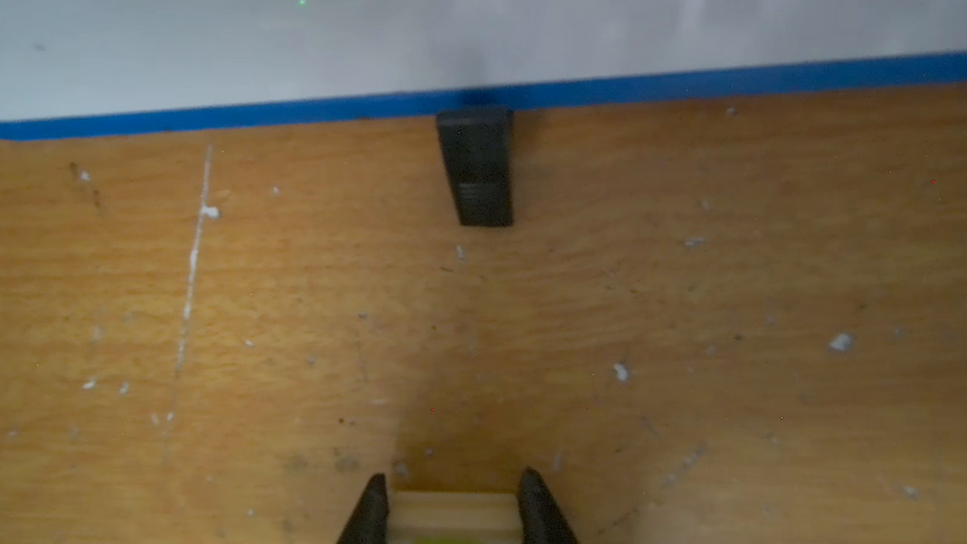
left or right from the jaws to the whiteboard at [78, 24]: Left.
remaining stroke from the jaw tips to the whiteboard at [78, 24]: 41 mm.
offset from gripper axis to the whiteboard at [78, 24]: Left: 83 mm, up: 94 mm.
